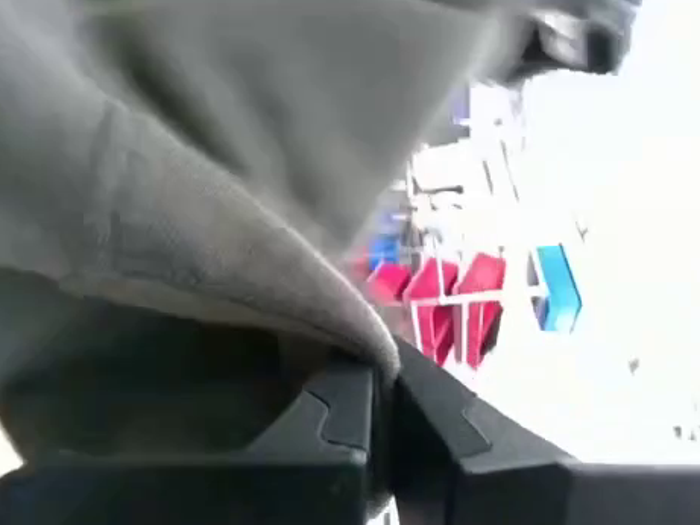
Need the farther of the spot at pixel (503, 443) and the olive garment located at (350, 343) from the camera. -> The more distant is the olive garment located at (350, 343).
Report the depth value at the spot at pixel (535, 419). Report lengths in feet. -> Somewhere near 10.8 ft.
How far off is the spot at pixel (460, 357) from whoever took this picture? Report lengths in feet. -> Approximately 11.4 ft.
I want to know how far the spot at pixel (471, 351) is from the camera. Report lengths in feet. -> 11.3 ft.
